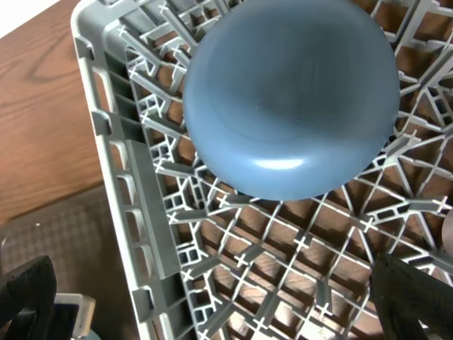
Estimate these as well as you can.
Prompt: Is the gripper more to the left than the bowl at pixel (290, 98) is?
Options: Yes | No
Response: Yes

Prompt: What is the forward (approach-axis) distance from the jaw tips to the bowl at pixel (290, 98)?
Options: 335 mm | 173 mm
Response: 173 mm

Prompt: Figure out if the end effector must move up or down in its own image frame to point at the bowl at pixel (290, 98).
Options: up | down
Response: up

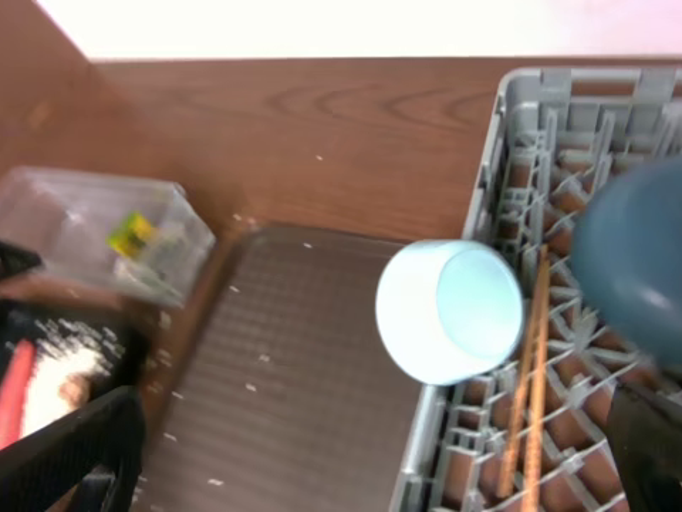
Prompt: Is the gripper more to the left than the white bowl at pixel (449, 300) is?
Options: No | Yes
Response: Yes

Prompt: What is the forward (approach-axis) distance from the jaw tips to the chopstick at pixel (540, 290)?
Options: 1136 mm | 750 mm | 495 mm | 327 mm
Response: 327 mm

